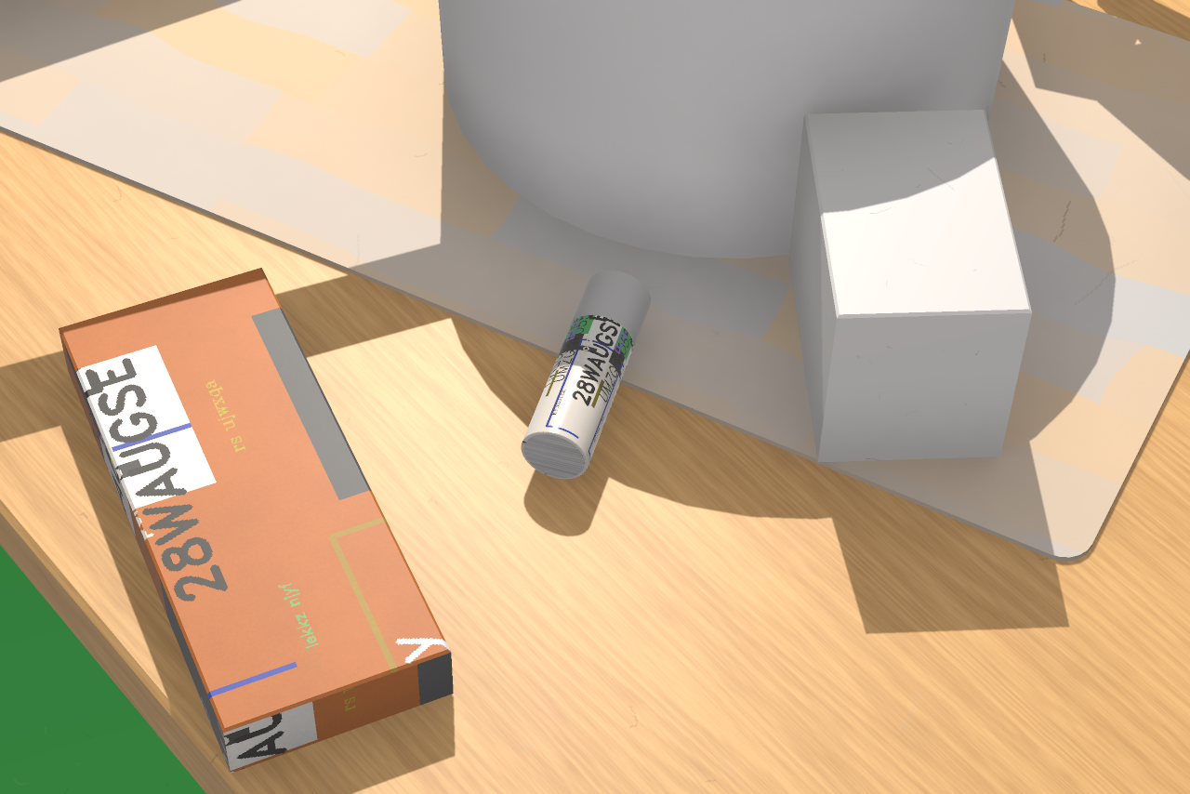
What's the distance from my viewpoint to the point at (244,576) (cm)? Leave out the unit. 67.7
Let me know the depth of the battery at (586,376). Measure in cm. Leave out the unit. 72.7
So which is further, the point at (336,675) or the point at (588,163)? point at (588,163)
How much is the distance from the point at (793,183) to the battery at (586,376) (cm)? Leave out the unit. 9.7
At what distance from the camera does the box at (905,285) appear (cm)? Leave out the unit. 69.1
